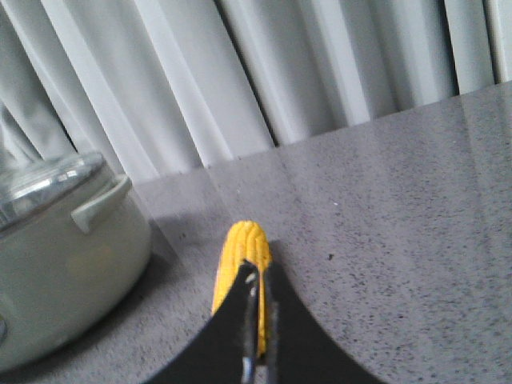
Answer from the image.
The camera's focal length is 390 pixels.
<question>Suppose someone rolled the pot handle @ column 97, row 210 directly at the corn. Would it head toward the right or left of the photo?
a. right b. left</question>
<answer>a</answer>
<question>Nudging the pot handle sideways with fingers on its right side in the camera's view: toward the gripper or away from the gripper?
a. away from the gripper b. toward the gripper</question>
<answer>a</answer>
